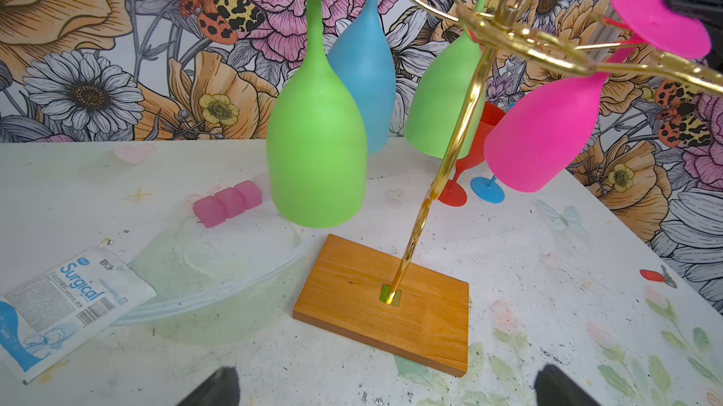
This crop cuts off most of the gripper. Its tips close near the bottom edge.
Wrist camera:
Q1. sideways + vertical offset from gripper axis to the rack at pixel (471, 101)
A1. Right: 6.0 cm, up: 5.2 cm

